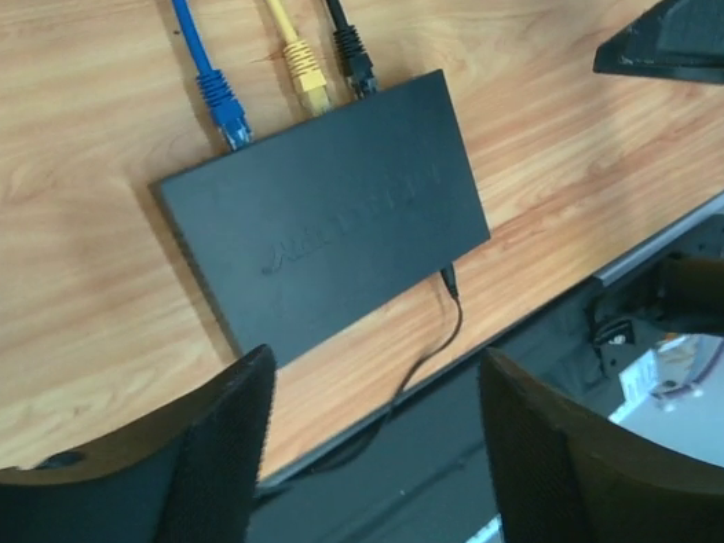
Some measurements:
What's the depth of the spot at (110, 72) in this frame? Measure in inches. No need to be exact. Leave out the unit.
9
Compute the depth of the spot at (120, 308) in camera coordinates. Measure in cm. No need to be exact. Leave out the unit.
24
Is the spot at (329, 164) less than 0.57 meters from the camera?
yes
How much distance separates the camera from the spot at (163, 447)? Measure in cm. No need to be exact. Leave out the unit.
8
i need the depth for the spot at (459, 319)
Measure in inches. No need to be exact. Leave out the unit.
13
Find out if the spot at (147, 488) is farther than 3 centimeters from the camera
yes
